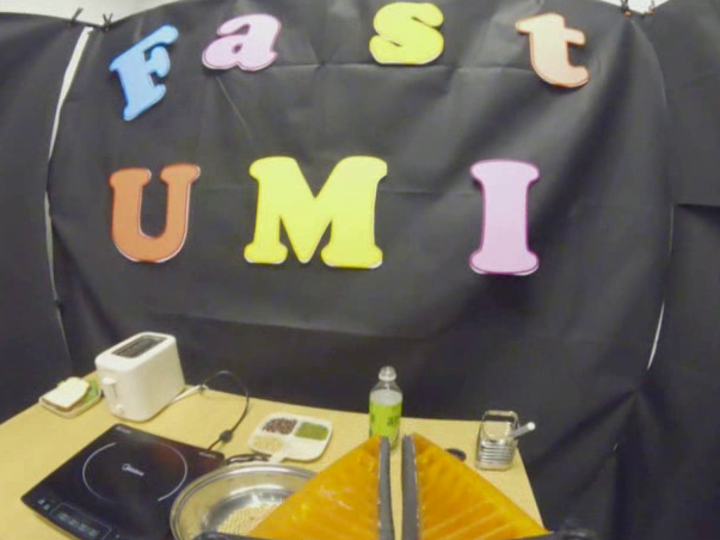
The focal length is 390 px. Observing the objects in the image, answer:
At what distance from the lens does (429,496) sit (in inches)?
3.68

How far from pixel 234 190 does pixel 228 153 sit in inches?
4.92

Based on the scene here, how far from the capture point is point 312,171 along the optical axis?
3.028ft

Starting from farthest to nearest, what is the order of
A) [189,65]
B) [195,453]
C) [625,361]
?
1. [189,65]
2. [625,361]
3. [195,453]

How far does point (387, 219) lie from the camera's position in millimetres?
901

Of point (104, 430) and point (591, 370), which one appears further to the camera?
point (591, 370)

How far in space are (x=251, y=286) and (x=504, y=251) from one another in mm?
638

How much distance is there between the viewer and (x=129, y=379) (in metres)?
0.687

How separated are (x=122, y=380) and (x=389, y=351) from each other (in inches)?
25.31

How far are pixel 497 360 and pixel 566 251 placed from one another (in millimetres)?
350

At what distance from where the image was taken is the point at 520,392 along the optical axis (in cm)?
86.8

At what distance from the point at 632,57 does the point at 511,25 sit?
0.375 m

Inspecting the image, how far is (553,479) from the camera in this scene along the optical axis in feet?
2.827

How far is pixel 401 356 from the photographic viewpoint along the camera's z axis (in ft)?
3.014

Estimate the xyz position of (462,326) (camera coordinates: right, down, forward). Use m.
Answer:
(0.247, 0.154, 0.884)

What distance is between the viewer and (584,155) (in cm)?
78.7

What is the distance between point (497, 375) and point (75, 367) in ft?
4.547

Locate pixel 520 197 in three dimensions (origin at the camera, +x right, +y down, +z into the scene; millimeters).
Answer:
(375, -199, 831)

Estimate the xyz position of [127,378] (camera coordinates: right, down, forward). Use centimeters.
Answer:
(-50.9, 25.3, 68.2)

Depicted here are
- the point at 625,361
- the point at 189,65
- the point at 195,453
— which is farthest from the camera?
the point at 189,65

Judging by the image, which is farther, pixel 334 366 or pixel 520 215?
pixel 334 366

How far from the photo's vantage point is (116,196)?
3.197 ft

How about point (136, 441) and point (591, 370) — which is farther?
point (591, 370)
